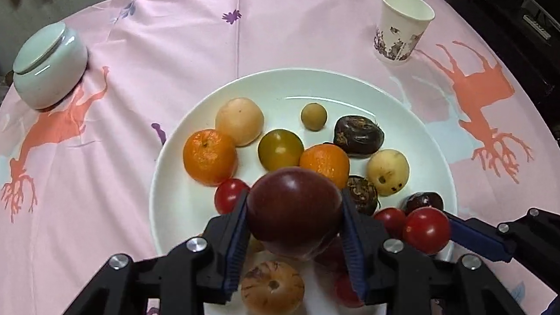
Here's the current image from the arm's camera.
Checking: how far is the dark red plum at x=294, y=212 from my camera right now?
3.7 inches.

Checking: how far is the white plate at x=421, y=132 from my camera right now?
9.4 inches.

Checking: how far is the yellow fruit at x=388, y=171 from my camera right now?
8.0 inches.

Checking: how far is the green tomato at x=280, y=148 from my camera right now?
8.3 inches.

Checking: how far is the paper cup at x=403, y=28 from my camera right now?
11.1 inches.

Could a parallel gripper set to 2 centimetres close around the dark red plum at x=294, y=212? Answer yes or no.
No.

